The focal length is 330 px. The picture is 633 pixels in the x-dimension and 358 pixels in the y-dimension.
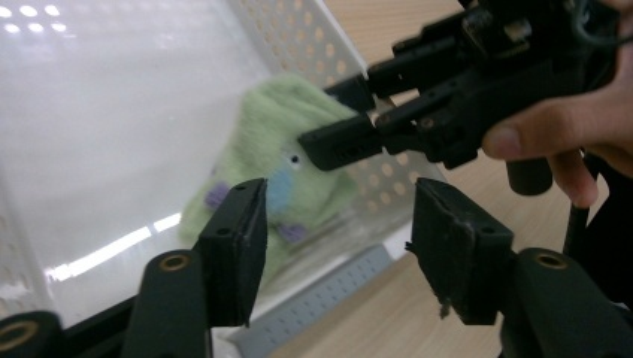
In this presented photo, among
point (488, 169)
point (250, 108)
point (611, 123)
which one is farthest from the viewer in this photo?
point (488, 169)

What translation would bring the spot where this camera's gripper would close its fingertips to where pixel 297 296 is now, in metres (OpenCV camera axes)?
(-0.017, 0.039, 0.016)

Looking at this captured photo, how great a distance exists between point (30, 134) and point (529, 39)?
261 millimetres

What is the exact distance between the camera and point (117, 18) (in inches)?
9.60

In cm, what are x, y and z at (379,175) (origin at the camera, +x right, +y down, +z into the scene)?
(4.3, -0.3, 22.2)

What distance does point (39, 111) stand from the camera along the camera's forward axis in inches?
7.58

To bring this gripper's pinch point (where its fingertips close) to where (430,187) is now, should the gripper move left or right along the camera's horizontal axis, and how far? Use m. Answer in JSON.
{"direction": "right", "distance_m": 0.023}

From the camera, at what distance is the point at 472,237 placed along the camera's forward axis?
69mm

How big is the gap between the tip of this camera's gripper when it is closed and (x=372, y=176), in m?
0.12

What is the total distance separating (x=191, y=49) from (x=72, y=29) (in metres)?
0.08

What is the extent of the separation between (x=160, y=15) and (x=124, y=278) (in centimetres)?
20.8

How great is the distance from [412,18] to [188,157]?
14.58 inches

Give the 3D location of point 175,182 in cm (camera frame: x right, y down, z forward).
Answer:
(-9.1, 0.2, 20.9)

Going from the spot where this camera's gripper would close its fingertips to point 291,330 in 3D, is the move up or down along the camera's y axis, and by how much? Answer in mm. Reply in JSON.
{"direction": "down", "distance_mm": 49}

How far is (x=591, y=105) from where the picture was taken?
12.4 cm

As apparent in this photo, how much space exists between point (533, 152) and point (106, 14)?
0.29m

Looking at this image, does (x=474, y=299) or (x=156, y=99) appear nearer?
(x=474, y=299)

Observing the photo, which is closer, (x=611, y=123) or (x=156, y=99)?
(x=611, y=123)

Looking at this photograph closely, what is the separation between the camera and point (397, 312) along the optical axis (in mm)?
236

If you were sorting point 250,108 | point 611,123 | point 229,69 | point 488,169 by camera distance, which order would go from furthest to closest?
point 488,169, point 229,69, point 250,108, point 611,123

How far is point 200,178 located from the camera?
0.22 meters

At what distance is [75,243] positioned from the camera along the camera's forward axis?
0.564 ft

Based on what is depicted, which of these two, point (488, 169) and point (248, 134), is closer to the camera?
point (248, 134)

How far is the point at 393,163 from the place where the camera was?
210 millimetres

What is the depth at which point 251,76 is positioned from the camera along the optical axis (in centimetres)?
27.5

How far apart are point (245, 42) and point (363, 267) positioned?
233 mm

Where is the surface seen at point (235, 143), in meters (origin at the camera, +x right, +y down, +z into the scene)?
(-0.042, -0.018, 0.167)
